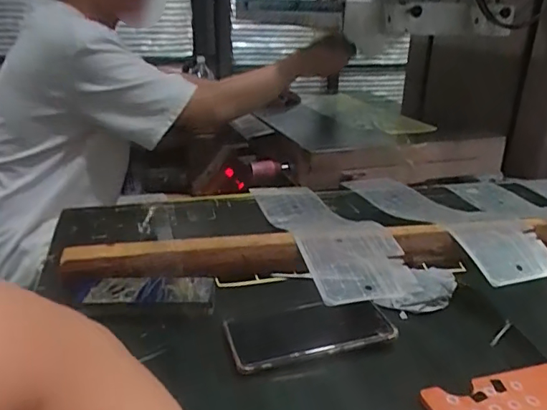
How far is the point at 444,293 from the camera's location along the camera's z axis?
0.559 meters

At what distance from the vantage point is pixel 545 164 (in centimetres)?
126.5

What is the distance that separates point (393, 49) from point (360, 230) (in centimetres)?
165.2

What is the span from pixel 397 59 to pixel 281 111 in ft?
2.972

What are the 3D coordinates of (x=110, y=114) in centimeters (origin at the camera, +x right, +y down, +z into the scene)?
(-34.4, -19.1, 104.2)

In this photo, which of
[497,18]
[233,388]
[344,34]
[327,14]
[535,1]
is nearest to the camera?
[233,388]

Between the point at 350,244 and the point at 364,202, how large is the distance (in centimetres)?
23.6

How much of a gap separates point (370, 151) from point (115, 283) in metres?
0.691

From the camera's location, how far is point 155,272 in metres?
0.578

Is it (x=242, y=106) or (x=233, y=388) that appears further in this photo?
(x=242, y=106)

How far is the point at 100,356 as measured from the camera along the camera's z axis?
0.738 feet

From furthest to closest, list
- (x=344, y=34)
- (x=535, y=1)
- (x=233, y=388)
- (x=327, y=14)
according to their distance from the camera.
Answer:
(x=327, y=14), (x=535, y=1), (x=344, y=34), (x=233, y=388)

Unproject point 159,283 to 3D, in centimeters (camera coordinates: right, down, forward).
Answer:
(-12.8, 8.8, 55.6)

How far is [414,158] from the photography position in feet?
3.677

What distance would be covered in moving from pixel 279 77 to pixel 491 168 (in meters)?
0.554

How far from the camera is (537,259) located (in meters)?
0.656

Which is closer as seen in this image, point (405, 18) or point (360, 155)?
point (405, 18)

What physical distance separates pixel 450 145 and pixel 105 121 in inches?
30.11

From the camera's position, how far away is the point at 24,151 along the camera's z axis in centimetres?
105.8

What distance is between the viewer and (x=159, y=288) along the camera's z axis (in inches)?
21.56

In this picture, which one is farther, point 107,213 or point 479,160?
point 479,160

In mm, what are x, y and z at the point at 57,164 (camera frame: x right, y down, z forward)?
(-461, -86, 1058)

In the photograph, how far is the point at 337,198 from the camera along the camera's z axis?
2.870 ft
